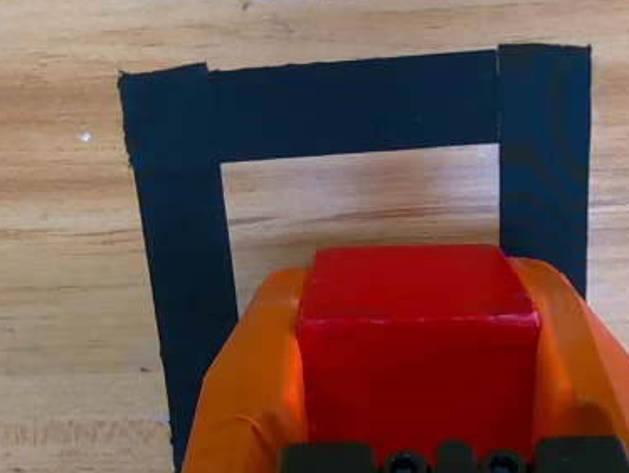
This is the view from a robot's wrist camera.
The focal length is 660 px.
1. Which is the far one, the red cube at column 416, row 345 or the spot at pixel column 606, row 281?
spot at pixel column 606, row 281
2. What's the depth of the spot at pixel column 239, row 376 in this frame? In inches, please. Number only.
4.1
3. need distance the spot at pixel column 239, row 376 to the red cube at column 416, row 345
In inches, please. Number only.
1.1
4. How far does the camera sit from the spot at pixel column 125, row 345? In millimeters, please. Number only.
164
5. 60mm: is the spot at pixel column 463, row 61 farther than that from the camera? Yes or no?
yes
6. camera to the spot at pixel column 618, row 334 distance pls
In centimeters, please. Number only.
15.0
